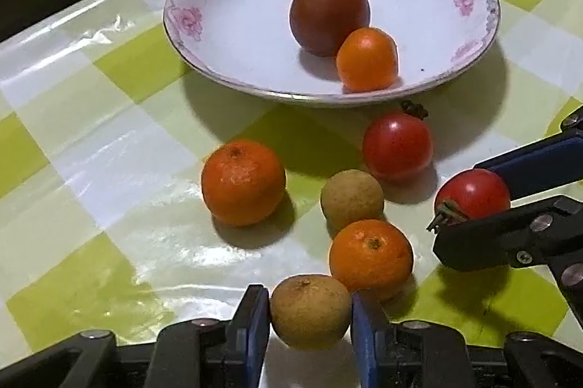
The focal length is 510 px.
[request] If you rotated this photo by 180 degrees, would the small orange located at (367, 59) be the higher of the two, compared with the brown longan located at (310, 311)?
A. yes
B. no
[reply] B. no
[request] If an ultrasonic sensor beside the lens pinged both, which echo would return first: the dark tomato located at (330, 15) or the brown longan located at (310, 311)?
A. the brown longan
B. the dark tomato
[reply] A. the brown longan
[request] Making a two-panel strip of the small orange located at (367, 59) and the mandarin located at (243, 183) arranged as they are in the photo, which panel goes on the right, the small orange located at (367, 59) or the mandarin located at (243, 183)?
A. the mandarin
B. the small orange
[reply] B. the small orange
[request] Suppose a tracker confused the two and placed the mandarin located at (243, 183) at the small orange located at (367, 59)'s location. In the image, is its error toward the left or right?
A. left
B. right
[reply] B. right
